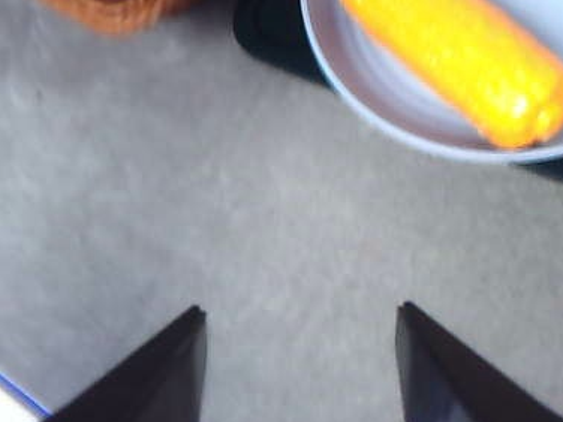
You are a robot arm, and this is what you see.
### At what distance from the camera does the point at column 213, row 177 appear?
A: 10 inches
B: 14 inches
B

### How much distance separates the camera from the orange-yellow corn located at column 454, row 45?
A: 11 inches
B: 16 inches
A

### How far away from the viewer does the point at column 324, row 253 sit?
A: 22 inches
B: 13 inches
B

